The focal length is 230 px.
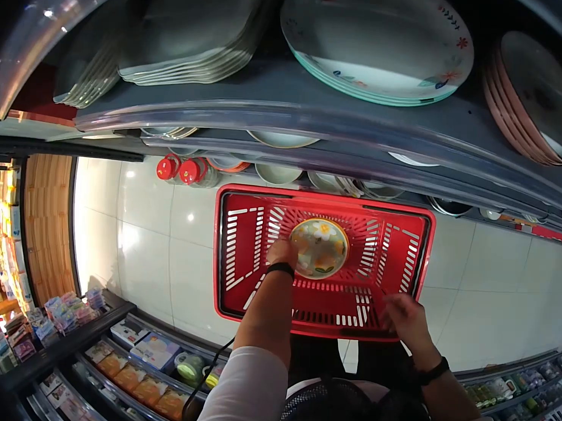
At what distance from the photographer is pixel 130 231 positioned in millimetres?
1560

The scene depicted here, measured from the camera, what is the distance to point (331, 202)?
0.466m

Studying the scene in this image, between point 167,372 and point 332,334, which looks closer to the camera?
point 332,334

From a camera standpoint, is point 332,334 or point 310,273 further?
point 310,273

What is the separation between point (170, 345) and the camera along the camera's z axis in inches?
51.25

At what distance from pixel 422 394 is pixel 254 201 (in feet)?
2.068

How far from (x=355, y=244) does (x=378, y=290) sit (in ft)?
0.549

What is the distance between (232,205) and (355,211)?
37.3 centimetres

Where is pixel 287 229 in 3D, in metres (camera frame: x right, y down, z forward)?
(0.022, 0.061, 0.751)

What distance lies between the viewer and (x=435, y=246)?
122.2cm

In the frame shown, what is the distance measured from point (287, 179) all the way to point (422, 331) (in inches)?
31.10

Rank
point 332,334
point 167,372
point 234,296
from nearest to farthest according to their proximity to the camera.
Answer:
point 332,334
point 234,296
point 167,372

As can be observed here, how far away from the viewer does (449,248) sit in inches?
44.82

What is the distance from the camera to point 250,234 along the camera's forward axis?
25.81 inches

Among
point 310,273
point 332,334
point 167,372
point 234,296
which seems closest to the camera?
point 332,334

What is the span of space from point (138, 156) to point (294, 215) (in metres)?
1.422

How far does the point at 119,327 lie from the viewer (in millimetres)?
1292

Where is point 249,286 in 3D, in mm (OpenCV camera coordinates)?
(-98, 219, 654)

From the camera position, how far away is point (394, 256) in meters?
0.560

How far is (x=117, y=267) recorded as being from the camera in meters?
1.665

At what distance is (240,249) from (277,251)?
0.331 feet

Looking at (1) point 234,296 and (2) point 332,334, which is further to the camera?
(1) point 234,296

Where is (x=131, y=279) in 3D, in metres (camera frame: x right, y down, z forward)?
(-1.269, 0.547, 1.593)
